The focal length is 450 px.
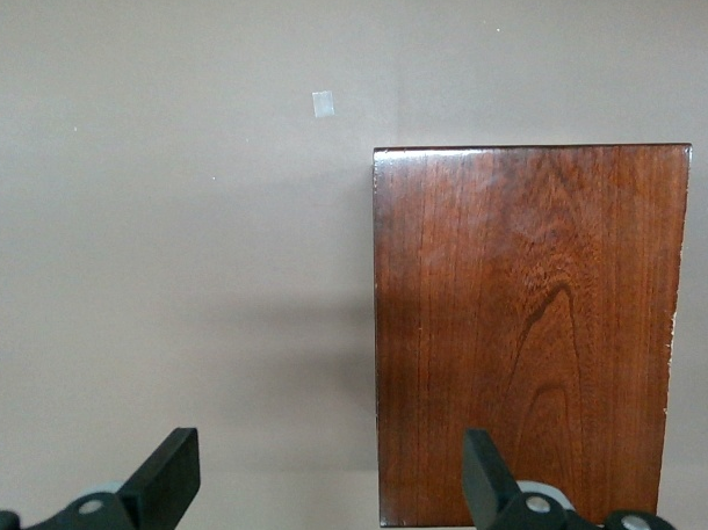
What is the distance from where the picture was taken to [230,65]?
1.811 feet

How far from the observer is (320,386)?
0.612 m

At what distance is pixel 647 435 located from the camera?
0.392 metres

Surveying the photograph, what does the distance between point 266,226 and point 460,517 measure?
1.288ft

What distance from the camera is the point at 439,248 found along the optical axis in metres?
0.369

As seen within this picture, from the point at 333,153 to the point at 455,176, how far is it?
0.241 meters

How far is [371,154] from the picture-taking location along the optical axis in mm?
565

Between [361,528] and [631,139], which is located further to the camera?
[361,528]

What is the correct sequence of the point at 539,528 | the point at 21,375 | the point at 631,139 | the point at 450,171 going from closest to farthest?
1. the point at 539,528
2. the point at 450,171
3. the point at 631,139
4. the point at 21,375

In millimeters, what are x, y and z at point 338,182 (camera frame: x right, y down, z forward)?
(-20, -104, 570)

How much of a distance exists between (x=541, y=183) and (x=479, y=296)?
104mm

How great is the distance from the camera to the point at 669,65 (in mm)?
540

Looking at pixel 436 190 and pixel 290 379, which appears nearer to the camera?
pixel 436 190

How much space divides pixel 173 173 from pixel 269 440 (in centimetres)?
38.2

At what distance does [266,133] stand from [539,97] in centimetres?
34.0

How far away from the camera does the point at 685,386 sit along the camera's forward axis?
60.1cm

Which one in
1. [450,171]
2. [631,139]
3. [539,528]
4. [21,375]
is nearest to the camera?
[539,528]

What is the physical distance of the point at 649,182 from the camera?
0.359m

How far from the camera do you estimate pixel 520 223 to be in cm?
36.6

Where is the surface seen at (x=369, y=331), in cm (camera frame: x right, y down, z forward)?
(2.1, 8.8, 59.8)

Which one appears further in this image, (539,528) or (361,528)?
(361,528)

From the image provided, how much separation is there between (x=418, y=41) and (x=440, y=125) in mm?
103

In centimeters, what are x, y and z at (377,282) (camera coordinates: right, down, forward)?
(2.0, 1.4, 37.4)
